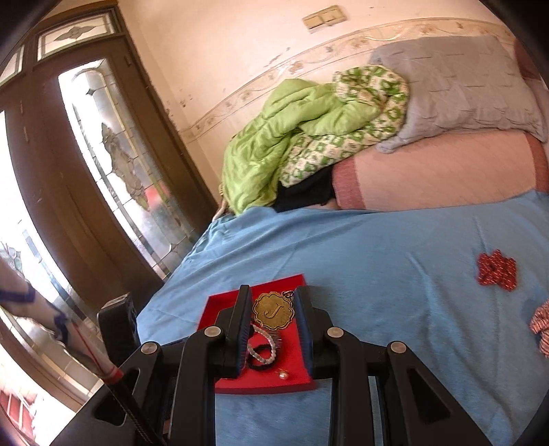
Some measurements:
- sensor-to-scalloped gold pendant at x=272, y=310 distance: 4 inches
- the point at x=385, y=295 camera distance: 13 inches
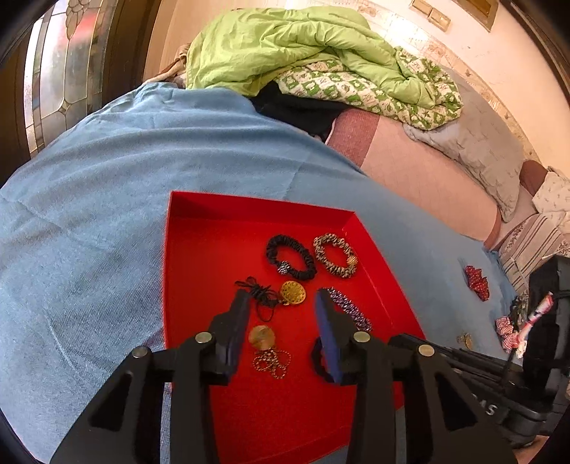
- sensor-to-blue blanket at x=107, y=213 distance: 7 inches
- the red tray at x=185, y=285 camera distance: 7 inches
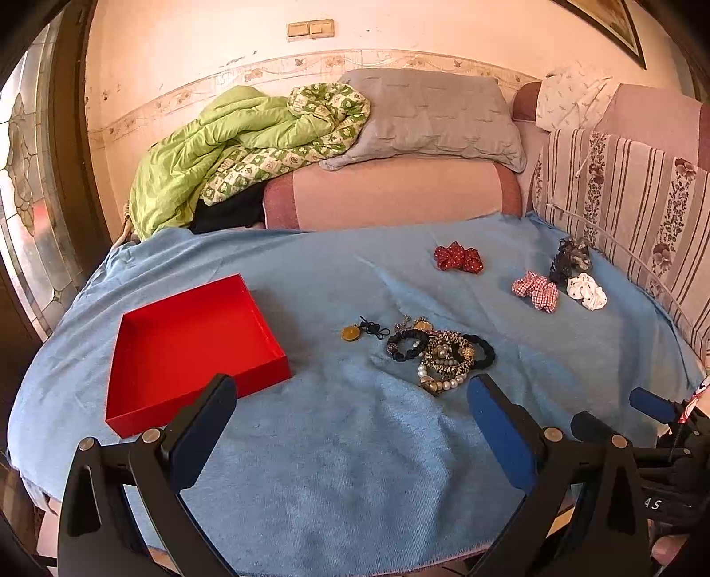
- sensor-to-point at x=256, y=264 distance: 22 inches
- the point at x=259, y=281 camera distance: 20 inches
